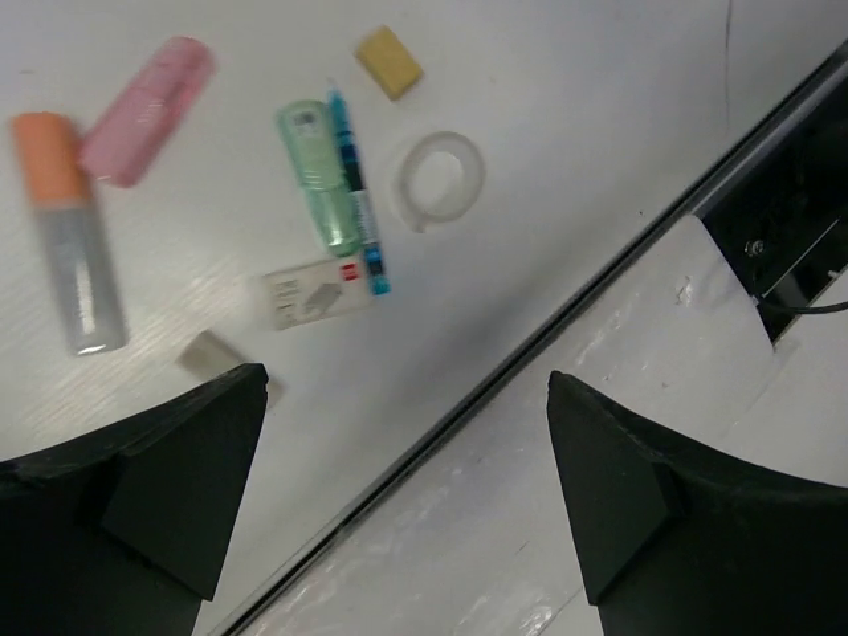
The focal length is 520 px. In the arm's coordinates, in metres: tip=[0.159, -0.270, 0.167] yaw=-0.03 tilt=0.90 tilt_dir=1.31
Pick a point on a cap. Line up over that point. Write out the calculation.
Cap: at (45, 138)
Where the gripper would land: (341, 348)
Error right in the picture ≈ -0.141 m
Error up in the picture ≈ 0.101 m
Picture right, in the arm's axes = (cos(yaw), sin(yaw)) = (cos(-0.03), sin(-0.03)) = (1.000, -0.030)
Picture up, in the arm's axes = (-sin(yaw), cos(yaw)) = (0.030, 1.000)
Move = error right × picture right + error up × picture up = -0.141 × (1.000, -0.030) + 0.101 × (0.030, 1.000) = (-0.138, 0.105) m
New position = tip + move = (0.159, -0.270) + (-0.138, 0.105) = (0.021, -0.165) m
Distance to move = √((-0.138)² + 0.105²) = 0.173 m
Lined up to begin with (within 0.02 m)? 0.173 ≥ 0.02, so no
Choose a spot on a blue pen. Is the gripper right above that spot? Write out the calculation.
Blue pen: at (346, 145)
Where the gripper would land: (341, 348)
Error right in the picture ≈ 0.002 m
Error up in the picture ≈ 0.113 m
Picture right, in the arm's axes = (cos(yaw), sin(yaw)) = (cos(-0.03), sin(-0.03)) = (1.000, -0.030)
Picture up, in the arm's axes = (-sin(yaw), cos(yaw)) = (0.030, 1.000)
Move = error right × picture right + error up × picture up = 0.002 × (1.000, -0.030) + 0.113 × (0.030, 1.000) = (0.005, 0.113) m
New position = tip + move = (0.159, -0.270) + (0.005, 0.113) = (0.164, -0.157) m
Distance to move = √(0.005² + 0.113²) = 0.113 m
Lined up (within 0.02 m)? 0.113 ≥ 0.02, so no
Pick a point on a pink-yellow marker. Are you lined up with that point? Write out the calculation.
Pink-yellow marker: at (130, 133)
Where the gripper would land: (341, 348)
Error right in the picture ≈ -0.105 m
Error up in the picture ≈ 0.108 m
Picture right, in the arm's axes = (cos(yaw), sin(yaw)) = (cos(-0.03), sin(-0.03)) = (1.000, -0.030)
Picture up, in the arm's axes = (-sin(yaw), cos(yaw)) = (0.030, 1.000)
Move = error right × picture right + error up × picture up = -0.105 × (1.000, -0.030) + 0.108 × (0.030, 1.000) = (-0.102, 0.111) m
New position = tip + move = (0.159, -0.270) + (-0.102, 0.111) = (0.057, -0.159) m
Distance to move = √((-0.102)² + 0.111²) = 0.151 m
Lined up (within 0.02 m)? 0.151 ≥ 0.02, so no
